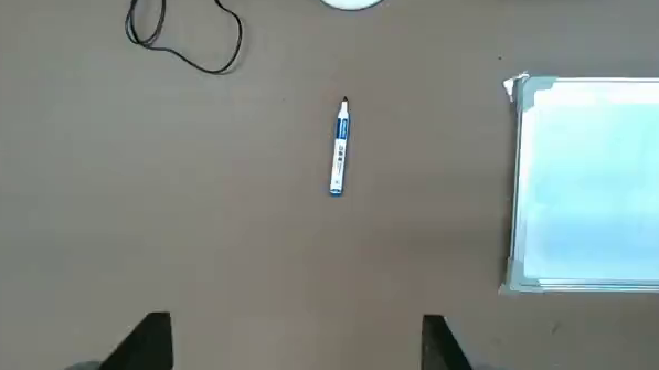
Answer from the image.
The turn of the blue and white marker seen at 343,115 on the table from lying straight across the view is 84 deg.
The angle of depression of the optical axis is 83 deg.
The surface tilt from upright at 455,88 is 90 deg.
